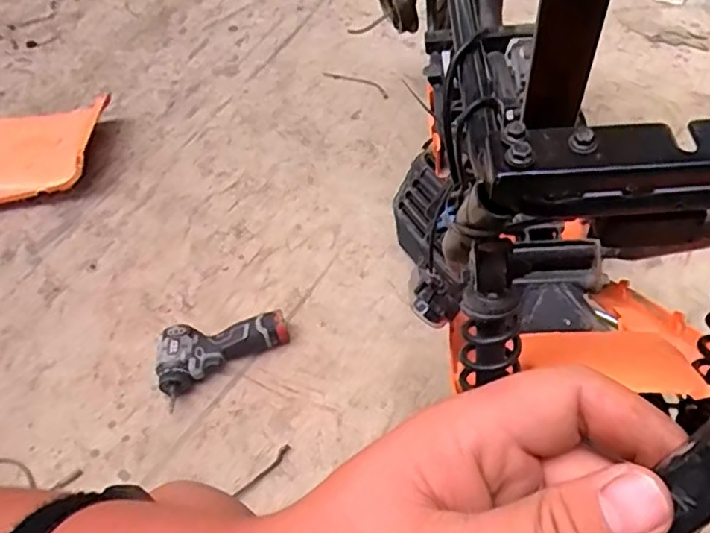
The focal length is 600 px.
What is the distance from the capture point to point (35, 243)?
3.804 feet

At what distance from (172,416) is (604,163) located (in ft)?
2.601

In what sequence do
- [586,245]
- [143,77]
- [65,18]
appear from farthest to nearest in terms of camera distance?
[65,18] → [143,77] → [586,245]

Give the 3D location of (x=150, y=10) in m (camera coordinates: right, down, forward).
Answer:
(-0.609, -0.768, 1.848)

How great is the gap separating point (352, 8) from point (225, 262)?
3.767 feet

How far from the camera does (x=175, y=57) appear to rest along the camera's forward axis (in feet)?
5.415

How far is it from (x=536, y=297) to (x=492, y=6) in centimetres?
59.1

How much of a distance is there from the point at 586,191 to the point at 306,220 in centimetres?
91.9

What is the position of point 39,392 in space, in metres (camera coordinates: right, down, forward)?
(-0.488, 0.196, 0.980)

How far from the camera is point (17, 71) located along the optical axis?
1.491 m

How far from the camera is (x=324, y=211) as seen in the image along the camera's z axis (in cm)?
121.3

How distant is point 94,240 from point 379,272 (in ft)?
1.770

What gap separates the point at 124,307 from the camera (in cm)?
108.1

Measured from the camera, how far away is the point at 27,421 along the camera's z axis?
0.946 m

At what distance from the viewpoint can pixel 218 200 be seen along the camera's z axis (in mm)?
1257

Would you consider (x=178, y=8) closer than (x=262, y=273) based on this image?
No

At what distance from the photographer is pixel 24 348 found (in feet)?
3.359

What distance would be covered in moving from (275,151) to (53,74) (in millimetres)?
642

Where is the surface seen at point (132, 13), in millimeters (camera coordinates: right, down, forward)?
(-658, -754, 1840)

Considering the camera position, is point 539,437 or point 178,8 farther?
point 178,8

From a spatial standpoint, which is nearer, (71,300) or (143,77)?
(71,300)

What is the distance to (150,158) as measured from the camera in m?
1.347

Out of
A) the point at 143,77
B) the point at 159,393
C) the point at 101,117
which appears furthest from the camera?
the point at 143,77
